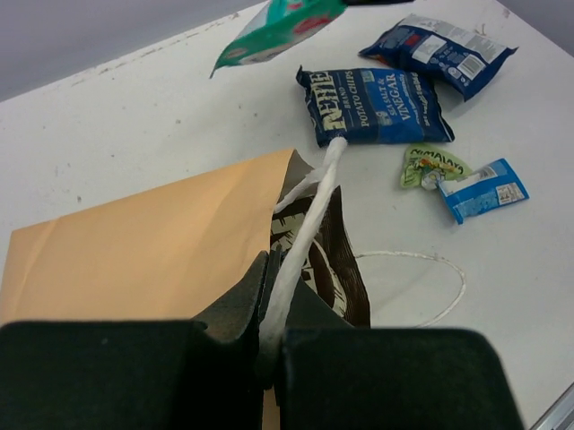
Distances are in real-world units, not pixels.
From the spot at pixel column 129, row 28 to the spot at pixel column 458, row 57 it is 50.5 cm.
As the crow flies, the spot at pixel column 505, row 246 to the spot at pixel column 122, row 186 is 49.1 cm.
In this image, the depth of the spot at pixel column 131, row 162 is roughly 45.7 cm.
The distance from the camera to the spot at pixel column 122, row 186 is 44.1 cm.
